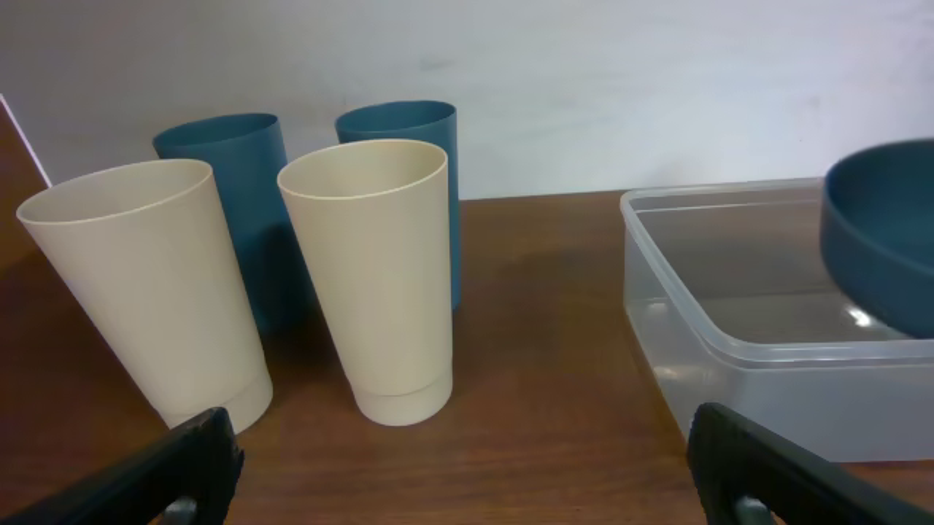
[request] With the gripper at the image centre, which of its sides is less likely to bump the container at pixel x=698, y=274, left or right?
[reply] left
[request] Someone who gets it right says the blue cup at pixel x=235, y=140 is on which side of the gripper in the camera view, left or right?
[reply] left
